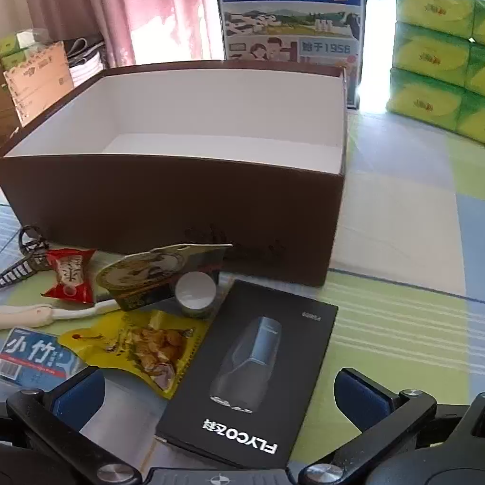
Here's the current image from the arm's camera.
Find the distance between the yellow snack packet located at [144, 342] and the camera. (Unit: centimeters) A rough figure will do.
It's roughly 26 centimeters from the lens.

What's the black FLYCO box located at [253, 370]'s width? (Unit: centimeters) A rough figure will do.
I'd say 8 centimeters.

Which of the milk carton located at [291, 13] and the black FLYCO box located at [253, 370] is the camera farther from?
The milk carton sits farther back.

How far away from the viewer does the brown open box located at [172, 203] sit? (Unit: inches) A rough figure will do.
It's 11 inches away.

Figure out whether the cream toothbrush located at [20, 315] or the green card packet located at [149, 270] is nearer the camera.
The green card packet is in front.

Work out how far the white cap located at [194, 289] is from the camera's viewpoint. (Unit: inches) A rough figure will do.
Its depth is about 11 inches.

